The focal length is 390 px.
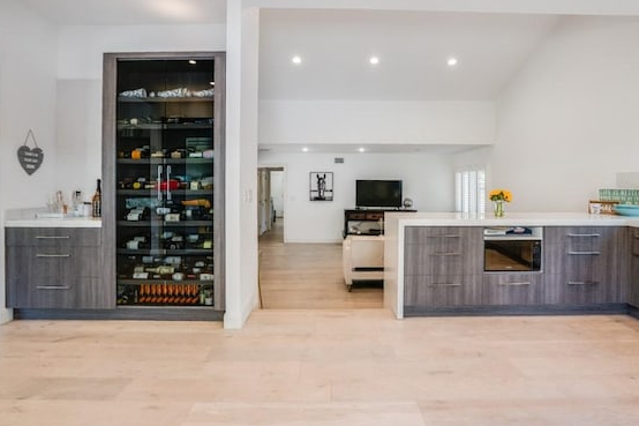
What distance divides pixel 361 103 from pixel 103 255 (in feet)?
17.5

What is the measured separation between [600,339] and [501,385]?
1244mm

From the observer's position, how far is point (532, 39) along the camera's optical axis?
5.58m

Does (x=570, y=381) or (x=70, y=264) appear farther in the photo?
(x=70, y=264)

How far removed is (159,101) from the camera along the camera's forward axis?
346cm

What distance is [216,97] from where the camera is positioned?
3167 mm

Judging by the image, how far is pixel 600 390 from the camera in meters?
2.18

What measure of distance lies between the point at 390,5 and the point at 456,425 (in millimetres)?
3105

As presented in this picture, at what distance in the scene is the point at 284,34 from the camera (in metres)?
5.42

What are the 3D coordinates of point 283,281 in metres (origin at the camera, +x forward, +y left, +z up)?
(5.90, 0.55, -1.03)

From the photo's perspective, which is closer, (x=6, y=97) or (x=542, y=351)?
(x=542, y=351)

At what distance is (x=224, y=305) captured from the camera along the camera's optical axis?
3.28m

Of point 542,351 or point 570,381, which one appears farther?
point 542,351

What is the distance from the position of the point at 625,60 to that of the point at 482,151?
3875 mm

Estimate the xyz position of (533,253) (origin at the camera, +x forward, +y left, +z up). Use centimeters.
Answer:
(337, -187, -35)

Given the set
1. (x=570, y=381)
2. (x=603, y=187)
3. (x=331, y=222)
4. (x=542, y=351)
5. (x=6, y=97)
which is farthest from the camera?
(x=331, y=222)

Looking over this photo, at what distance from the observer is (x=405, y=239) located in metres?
3.32

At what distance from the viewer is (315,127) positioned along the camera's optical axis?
7298 mm

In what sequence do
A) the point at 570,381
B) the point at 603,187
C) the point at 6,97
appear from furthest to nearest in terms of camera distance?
the point at 603,187 → the point at 6,97 → the point at 570,381

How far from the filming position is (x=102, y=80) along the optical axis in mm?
3547

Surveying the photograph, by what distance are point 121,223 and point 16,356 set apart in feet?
3.83

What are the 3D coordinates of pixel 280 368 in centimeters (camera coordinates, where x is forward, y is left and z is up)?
(247, 24, -98)

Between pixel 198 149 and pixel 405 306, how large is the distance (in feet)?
7.55
